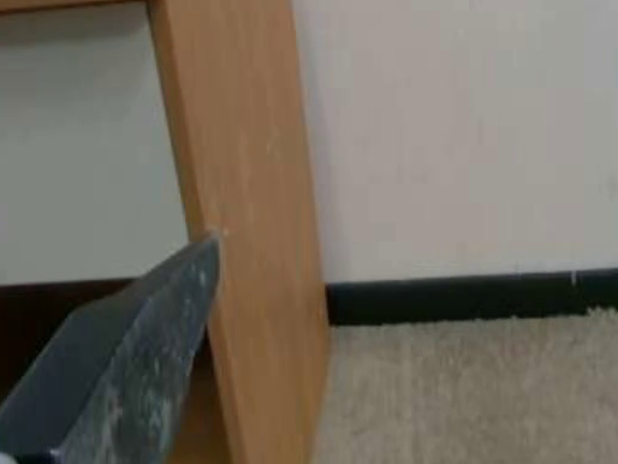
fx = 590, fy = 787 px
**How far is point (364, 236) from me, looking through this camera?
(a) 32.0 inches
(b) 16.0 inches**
a

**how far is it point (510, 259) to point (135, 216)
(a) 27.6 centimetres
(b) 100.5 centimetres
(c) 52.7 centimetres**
c

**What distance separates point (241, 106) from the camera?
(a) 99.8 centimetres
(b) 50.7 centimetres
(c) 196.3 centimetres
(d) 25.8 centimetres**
b

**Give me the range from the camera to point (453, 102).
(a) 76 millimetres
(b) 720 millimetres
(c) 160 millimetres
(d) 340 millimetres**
b

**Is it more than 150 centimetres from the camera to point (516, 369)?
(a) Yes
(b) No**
b

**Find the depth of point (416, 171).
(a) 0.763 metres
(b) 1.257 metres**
a

